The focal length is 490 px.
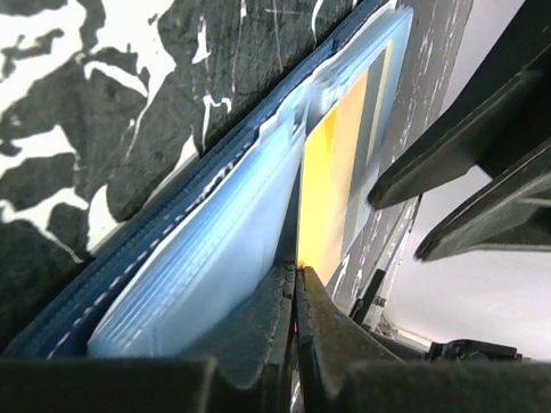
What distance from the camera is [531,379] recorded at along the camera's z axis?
0.032 m

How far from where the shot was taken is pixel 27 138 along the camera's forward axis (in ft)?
0.175

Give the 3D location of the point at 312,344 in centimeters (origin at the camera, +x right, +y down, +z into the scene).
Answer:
(0.6, 2.4, 8.4)

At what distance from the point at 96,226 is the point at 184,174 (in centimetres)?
2.1

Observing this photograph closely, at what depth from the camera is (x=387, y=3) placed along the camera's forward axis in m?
0.156

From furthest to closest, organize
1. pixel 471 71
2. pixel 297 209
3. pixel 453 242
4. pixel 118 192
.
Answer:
pixel 471 71
pixel 453 242
pixel 297 209
pixel 118 192

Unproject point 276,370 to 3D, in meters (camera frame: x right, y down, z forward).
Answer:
(0.000, 0.027, 0.080)

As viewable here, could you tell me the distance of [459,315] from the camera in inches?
28.48

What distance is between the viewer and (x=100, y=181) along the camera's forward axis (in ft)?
0.218

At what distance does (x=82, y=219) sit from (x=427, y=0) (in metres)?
0.231

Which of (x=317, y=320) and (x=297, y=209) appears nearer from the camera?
(x=317, y=320)

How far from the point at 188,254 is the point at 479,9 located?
1.705 ft

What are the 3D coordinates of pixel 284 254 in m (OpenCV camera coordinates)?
(0.002, 0.013, 0.133)

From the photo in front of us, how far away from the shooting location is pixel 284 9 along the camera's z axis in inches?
3.91

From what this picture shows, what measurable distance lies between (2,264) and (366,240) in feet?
0.958

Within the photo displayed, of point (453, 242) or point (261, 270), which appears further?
point (453, 242)

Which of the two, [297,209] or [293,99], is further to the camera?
[297,209]

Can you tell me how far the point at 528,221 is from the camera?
0.186m

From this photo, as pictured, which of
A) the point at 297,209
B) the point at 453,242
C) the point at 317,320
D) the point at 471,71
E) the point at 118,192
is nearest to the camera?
the point at 118,192

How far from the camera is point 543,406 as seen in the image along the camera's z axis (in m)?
0.031

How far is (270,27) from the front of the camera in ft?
0.316

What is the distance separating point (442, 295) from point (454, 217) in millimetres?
613

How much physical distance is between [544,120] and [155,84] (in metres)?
0.168
